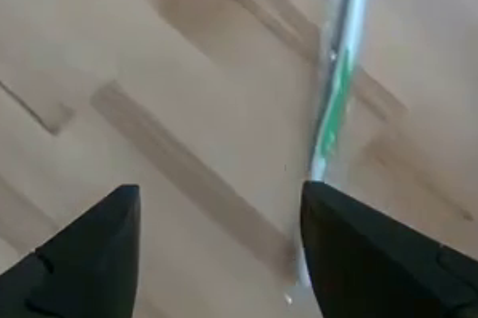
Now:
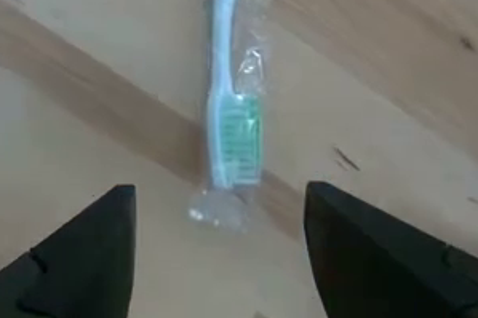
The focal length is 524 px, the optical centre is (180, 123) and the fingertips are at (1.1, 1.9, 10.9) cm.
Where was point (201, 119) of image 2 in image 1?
[293, 237]
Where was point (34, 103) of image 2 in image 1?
[194, 215]
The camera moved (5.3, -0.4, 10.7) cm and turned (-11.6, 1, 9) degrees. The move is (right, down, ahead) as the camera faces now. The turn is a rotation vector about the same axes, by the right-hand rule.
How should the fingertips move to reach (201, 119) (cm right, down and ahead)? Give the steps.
In image 1: (293, 237)
Lens distortion: small
Without the rotation = (293, 237) rotated by (11.6, -1, -9) degrees = (289, 112)
Disparity in x = 289 - 201 = 88 px
Pixels from centre = 289 - 180 = 109 px
Depth = (focal length × move right - pixels from centre × move ahead) / disparity = (524 × 5.3 - 109 × 10.7) / 88 = (2777.2 - 1166.3) / 88 = 1610.9 / 88 = 18.3 cm
Right of the camera = (x - centre x) × depth / focal length = (201 - 180) × 18.3 / 524 = 0.7 cm
Down from the camera = (y - centre y) × depth / focal length = (119 - 123) × 18.3 / 524 = -0.1 cm
Offset = (right, down, depth) - fingertips = (0.7, -0.1, 18.3) - (1.1, 1.9, 10.9) = (-0.4, -2.0, 7.4) cm
Between the fingers? no
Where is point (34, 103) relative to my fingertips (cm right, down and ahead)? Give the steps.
In image 1: (194, 215)
Lens distortion: small
Without the rotation = (194, 215) rotated by (11.6, -1, -9) degrees = (190, 106)
Disparity in x = 190 - 34 = 156 px
Pixels from centre = 190 - 180 = 10 px
Depth = (focal length × move right - pixels from centre × move ahead) / disparity = (524 × 5.3 - 10 × 10.7) / 156 = (2777.2 - 107) / 156 = 2670.2 / 156 = 17.1 cm
Right of the camera = (x - centre x) × depth / focal length = (34 - 180) × 17.1 / 524 = -4.8 cm
Down from the camera = (y - centre y) × depth / focal length = (103 - 123) × 17.1 / 524 = -0.7 cm
Offset = (right, down, depth) - fingertips = (-4.8, -0.7, 17.1) - (1.1, 1.9, 10.9) = (-5.9, -2.6, 6.2) cm
Between the fingers? no
